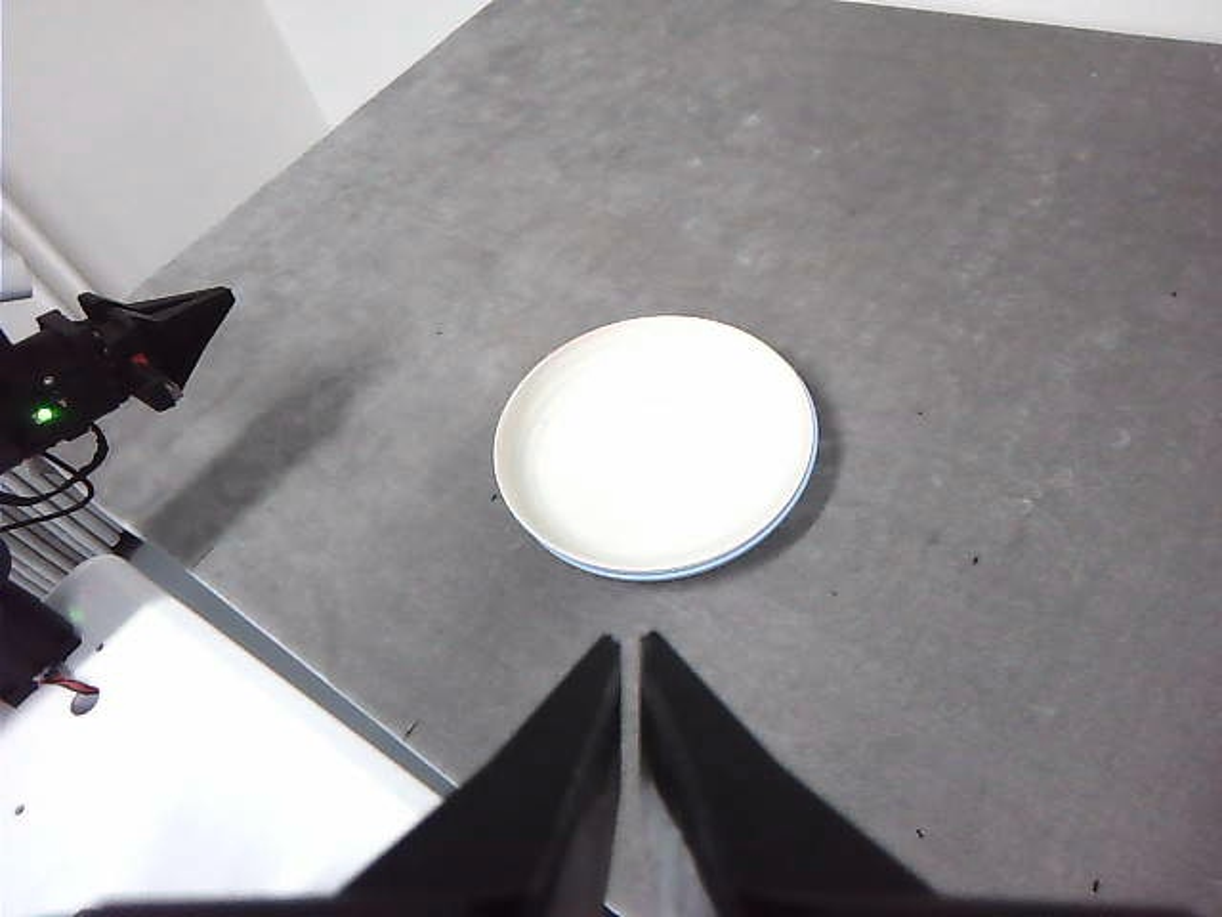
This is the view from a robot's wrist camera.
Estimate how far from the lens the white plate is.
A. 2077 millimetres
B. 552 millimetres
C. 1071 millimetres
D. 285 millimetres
B
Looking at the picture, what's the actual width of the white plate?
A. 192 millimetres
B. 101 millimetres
A
